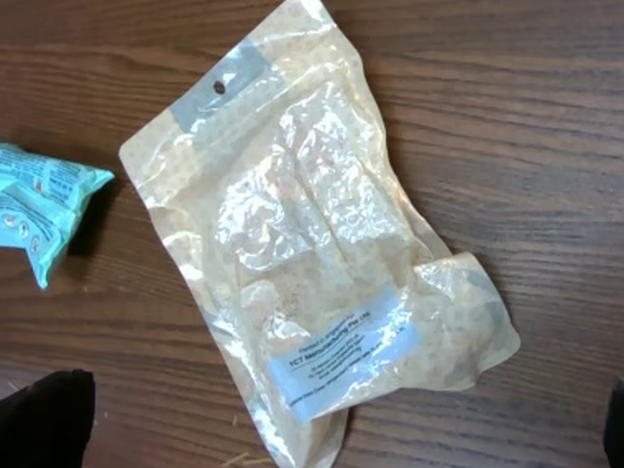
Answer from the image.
> how much further forward from fingertips to the teal packet
Use centimetres.
25.3 cm ahead.
> Compute the lateral displacement of the teal packet from the center of the fingertips. Use centimetres.
21.4 cm to the left to line up with the teal packet.
